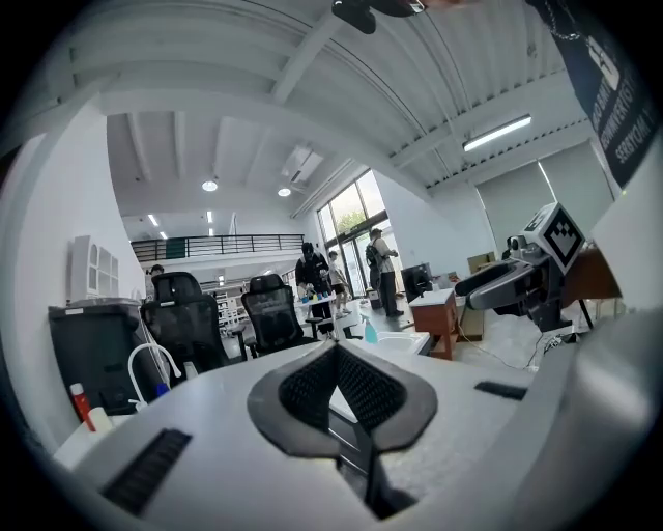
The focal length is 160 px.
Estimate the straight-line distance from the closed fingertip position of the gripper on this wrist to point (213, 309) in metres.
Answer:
0.955

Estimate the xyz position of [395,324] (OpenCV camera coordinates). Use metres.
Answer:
(1.112, 1.058, 2.560)

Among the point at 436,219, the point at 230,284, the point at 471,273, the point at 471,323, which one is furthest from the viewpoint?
the point at 230,284

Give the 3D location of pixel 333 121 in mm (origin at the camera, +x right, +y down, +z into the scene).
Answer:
(9, -1526, 1335)

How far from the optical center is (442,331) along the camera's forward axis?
4.695ft

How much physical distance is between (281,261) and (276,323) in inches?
233.38

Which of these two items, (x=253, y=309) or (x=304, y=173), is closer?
(x=253, y=309)

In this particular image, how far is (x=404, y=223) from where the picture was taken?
416.3cm

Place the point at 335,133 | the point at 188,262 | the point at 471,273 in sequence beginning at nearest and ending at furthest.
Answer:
the point at 335,133
the point at 471,273
the point at 188,262

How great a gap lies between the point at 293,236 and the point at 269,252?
1726mm

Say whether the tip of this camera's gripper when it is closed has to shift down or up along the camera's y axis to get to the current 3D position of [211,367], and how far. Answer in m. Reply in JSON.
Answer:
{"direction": "down", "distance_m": 0.579}

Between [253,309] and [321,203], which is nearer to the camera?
[253,309]

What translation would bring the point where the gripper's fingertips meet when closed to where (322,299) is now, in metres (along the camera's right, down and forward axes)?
(-0.132, 0.401, 1.890)

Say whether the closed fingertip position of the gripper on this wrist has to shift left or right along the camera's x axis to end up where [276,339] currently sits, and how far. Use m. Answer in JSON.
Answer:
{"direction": "left", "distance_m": 0.553}

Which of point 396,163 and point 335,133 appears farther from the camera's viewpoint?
point 396,163

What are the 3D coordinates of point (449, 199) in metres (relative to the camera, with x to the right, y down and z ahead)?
(2.905, -1.610, 3.206)

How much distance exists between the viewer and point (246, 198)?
6433 millimetres

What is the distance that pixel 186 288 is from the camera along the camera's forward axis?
0.689m

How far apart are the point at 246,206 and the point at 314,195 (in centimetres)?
322.5

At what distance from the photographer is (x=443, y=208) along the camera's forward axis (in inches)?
131.45

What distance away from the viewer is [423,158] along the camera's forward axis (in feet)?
7.533

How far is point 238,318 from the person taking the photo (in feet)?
22.397

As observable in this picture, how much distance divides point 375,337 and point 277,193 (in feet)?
25.933

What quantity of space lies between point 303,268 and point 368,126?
85.22 inches

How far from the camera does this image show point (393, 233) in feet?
15.627

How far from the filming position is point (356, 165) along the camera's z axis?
4.983 metres

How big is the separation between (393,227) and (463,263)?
85.37 inches
